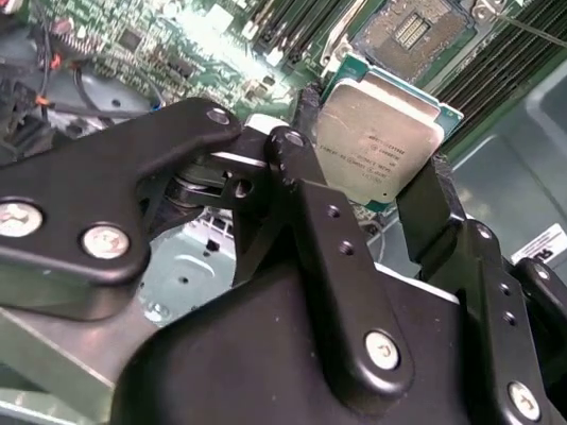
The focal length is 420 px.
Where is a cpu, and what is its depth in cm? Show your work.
Pixel: (379, 140)
Opposite edges: (321, 107), (423, 166)
Size in pixels = sqrt((423 - 321)**2 + (166 - 107)**2) = 118 px
Actual size ~ 4.3 cm
Depth = focal length * actual size / size in pixels = 420 * 4.3 / 118 = 15.3 cm
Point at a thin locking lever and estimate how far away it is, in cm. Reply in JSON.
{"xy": [533, 28], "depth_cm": 25.8}
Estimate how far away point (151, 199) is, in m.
0.09
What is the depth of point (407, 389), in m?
0.06
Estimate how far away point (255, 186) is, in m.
0.11
